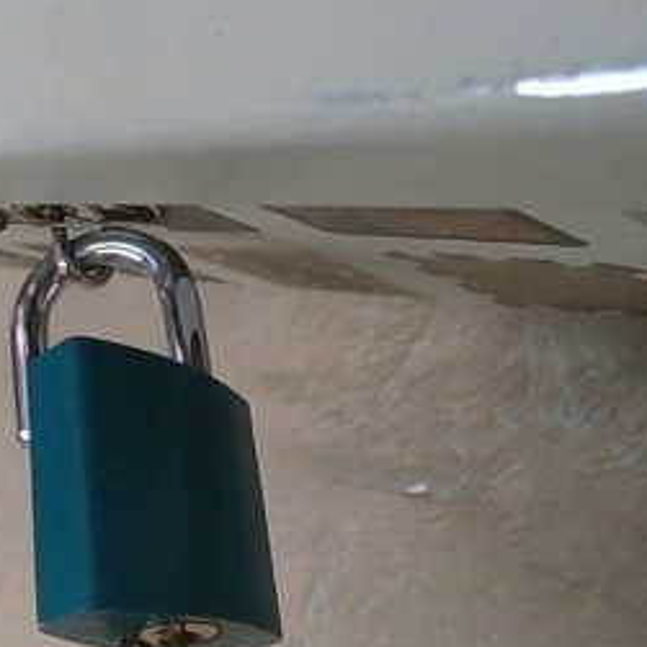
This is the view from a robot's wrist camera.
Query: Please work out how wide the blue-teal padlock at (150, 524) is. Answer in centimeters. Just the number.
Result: 2.0
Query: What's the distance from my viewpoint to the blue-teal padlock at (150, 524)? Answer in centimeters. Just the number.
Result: 8.2
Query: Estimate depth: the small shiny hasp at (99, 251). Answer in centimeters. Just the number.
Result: 9.8
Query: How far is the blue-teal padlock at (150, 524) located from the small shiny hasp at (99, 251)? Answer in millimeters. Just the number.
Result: 30
